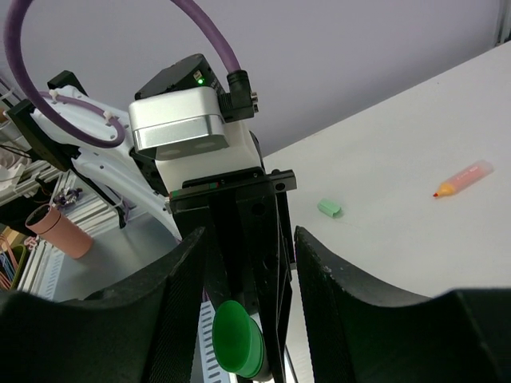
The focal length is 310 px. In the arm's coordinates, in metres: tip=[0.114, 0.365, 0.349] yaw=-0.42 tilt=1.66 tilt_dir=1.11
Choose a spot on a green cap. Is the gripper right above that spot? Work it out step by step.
Green cap: pixel (238, 346)
Where the gripper would land: (277, 279)
Gap right in the picture ≈ -0.006 m
Gap up in the picture ≈ -0.049 m
Picture right, in the arm's axes = (cos(yaw), sin(yaw)) = (cos(-0.42), sin(-0.42)) = (0.913, -0.408)
Picture up, in the arm's axes = (-sin(yaw), cos(yaw)) = (0.408, 0.913)
Move = gap right × picture right + gap up × picture up = -0.006 × (0.913, -0.408) + (-0.049) × (0.408, 0.913) = (-0.025, -0.042) m
Target = tip + move = (0.114, 0.365) + (-0.025, -0.042) = (0.089, 0.323) m
Length of the move = √((-0.025)² + (-0.042)²) = 0.049 m
Lined up (within 0.02 m)? 0.049 ≥ 0.02, so no
